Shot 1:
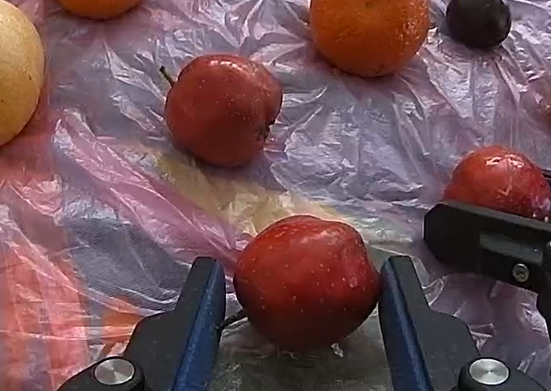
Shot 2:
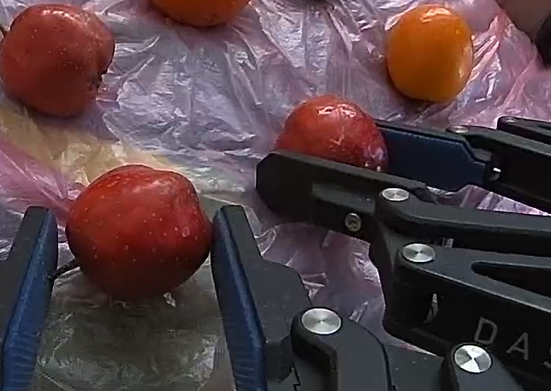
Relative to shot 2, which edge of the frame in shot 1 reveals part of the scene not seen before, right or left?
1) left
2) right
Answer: 1
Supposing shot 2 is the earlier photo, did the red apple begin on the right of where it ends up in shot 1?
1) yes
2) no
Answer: 2
